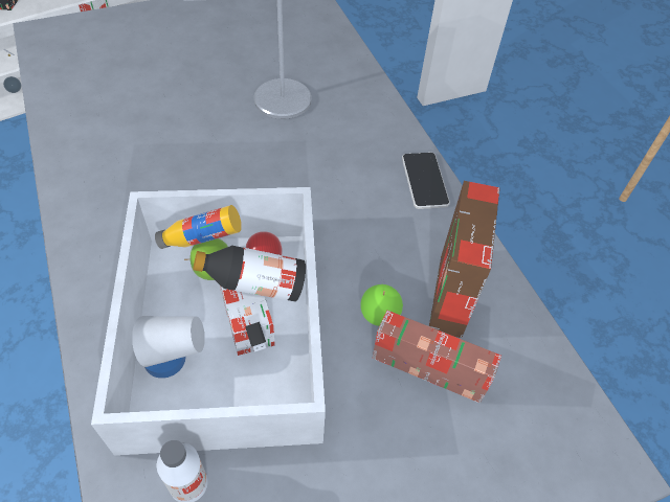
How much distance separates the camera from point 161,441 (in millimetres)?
853

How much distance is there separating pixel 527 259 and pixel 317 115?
3.796ft

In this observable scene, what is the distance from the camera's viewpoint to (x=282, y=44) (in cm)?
124.0

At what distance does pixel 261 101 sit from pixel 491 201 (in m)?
0.61

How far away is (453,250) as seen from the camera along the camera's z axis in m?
0.88

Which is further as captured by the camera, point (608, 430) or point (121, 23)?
point (121, 23)

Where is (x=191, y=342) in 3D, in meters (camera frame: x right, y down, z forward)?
(-0.208, 0.133, 0.891)

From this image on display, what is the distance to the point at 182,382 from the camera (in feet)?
3.12

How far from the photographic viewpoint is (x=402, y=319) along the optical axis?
92.9 cm

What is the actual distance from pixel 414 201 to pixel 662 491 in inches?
24.51

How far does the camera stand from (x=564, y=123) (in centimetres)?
262.5

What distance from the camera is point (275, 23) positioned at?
153.3 centimetres

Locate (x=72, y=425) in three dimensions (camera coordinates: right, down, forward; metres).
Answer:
(-0.386, 0.257, 0.906)

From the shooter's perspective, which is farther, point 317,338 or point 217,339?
point 217,339

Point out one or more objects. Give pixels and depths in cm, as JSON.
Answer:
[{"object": "cup", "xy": [166, 338], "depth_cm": 89.0}, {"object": "phone", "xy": [425, 181], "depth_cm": 121.9}, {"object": "box", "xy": [436, 356], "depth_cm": 90.2}, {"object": "bottle", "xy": [254, 272], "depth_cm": 92.7}]

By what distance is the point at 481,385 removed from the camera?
91.0 cm

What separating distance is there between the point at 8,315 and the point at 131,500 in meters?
1.36

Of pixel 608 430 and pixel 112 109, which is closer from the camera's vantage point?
pixel 608 430
